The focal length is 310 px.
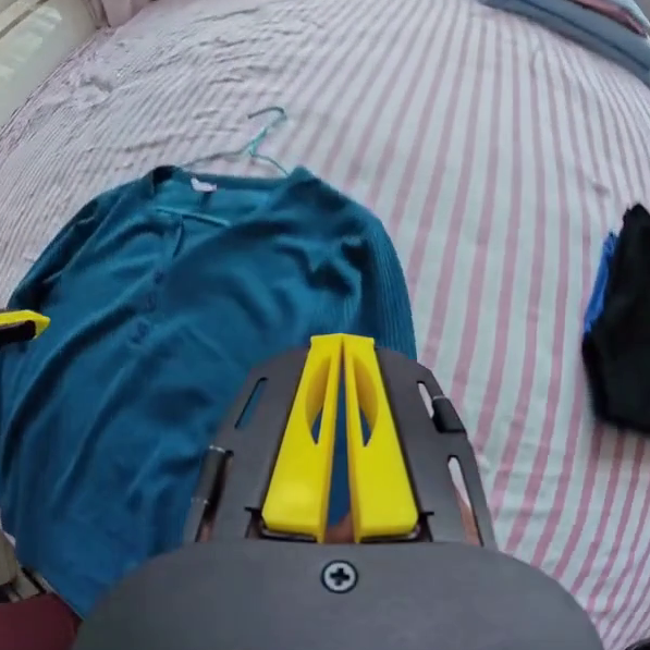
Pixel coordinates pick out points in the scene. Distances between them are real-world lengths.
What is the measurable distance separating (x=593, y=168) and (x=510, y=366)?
0.349m

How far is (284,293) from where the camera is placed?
0.306 meters

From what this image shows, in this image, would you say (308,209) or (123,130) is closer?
(308,209)

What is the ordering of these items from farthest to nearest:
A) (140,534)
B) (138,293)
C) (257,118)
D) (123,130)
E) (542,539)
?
(123,130) > (257,118) > (138,293) > (140,534) > (542,539)

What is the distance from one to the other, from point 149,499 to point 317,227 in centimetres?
34.2

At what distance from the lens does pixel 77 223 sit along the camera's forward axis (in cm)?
38.5

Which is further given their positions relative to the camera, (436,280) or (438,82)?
(438,82)

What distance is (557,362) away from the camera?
0.814 feet

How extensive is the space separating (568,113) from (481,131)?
0.205m

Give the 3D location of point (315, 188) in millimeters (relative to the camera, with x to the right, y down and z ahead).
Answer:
(-12, -153, 326)

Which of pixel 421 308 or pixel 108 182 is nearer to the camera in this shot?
pixel 421 308

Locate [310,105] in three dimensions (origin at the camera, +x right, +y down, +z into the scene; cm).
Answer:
(-2.5, -32.7, 39.1)

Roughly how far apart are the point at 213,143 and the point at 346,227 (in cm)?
26.7

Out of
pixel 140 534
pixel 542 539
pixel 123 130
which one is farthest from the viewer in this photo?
pixel 123 130

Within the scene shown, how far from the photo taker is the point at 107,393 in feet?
0.991

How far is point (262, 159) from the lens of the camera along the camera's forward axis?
14.55 inches

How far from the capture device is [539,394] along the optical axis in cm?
24.2

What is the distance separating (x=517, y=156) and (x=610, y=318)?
0.243 metres

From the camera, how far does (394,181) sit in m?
0.334

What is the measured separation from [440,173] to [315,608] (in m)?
0.397

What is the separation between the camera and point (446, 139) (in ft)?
1.126

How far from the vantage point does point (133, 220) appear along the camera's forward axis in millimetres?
369

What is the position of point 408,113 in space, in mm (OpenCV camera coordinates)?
(113, -299, 365)
